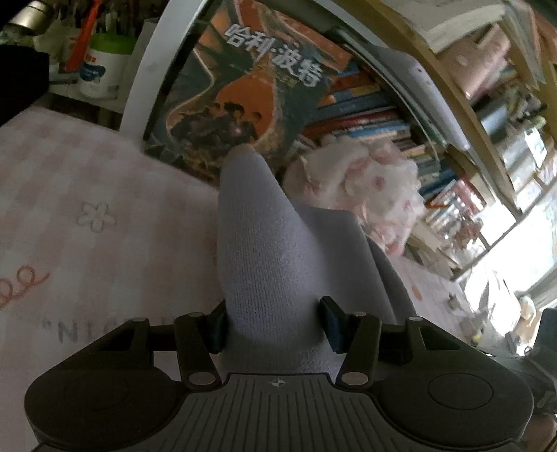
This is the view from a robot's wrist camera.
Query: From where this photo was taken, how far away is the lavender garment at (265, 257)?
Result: Maybe 0.134 m.
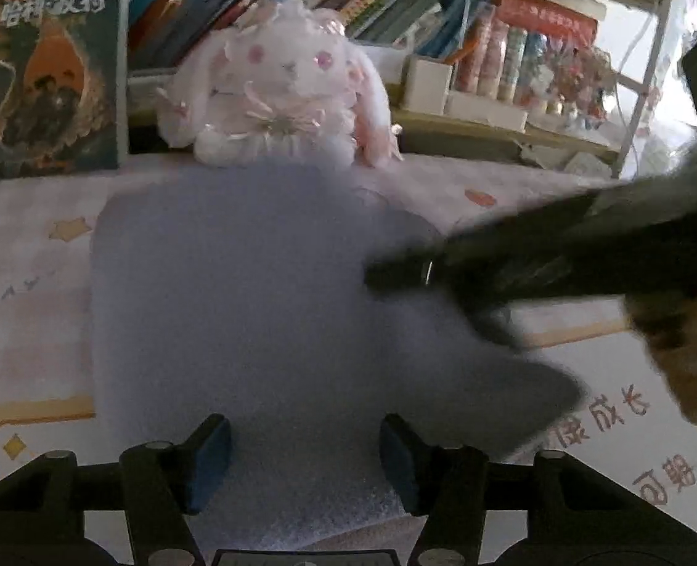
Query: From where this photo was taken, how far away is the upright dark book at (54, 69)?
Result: Maybe 0.343 m.
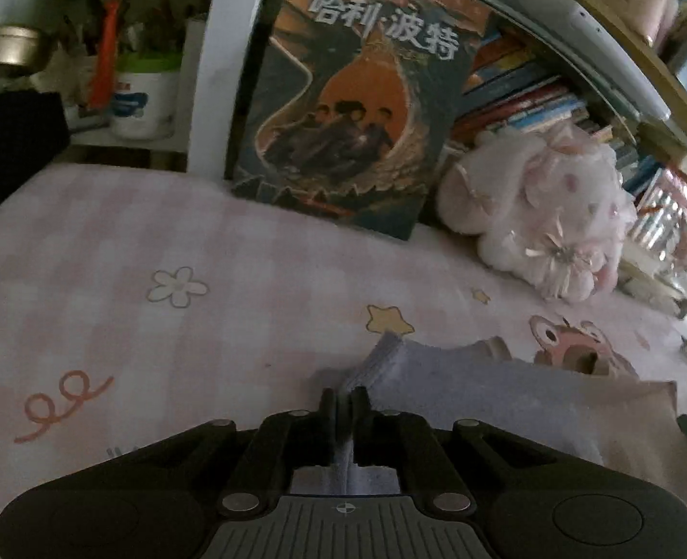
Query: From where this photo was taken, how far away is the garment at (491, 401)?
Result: Maybe 0.185 m.
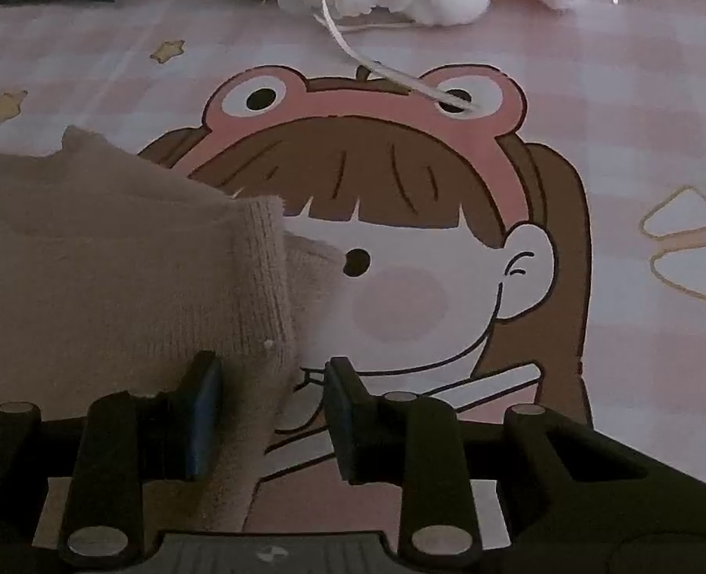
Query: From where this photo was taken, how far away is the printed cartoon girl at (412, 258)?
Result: Maybe 0.192 m.
